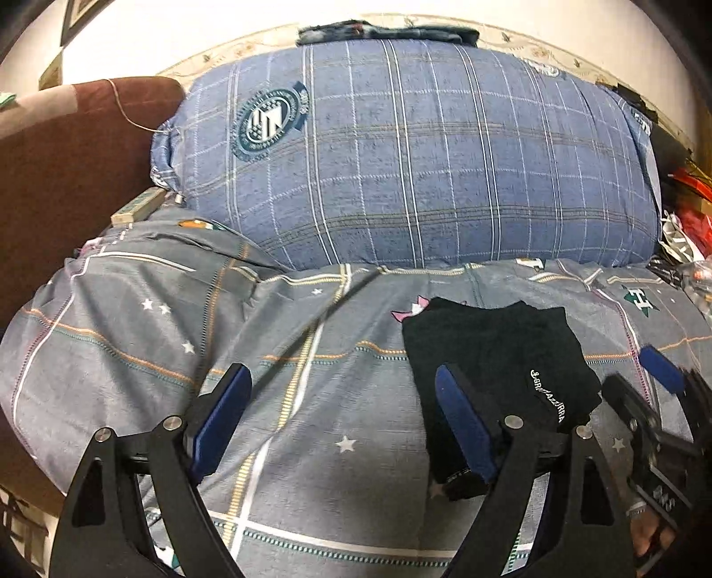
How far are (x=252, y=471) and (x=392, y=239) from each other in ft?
1.322

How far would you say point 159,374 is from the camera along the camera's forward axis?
0.244m

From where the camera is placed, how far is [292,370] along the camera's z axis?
11.71 inches

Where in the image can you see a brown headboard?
[66,177]

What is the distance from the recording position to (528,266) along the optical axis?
1.438 feet

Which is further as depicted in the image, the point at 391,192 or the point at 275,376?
the point at 391,192

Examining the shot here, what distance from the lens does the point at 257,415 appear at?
24.9cm

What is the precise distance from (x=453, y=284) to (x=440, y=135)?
258 millimetres

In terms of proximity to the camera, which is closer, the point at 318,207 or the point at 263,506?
the point at 263,506

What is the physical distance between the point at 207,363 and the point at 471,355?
0.965 ft

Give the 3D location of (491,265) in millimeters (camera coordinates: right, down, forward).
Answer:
(270, -48, 443)

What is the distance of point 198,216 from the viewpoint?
1.488ft

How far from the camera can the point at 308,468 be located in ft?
0.654

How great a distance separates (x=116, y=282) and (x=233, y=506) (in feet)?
1.013

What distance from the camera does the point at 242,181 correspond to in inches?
17.67

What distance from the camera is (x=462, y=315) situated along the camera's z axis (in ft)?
0.889

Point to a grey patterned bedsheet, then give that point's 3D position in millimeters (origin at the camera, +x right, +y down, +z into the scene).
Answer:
(133, 337), at (-244, 54, 248)

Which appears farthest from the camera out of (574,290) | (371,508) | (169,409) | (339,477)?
(574,290)

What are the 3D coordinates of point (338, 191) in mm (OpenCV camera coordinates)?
(-6, -169, 441)
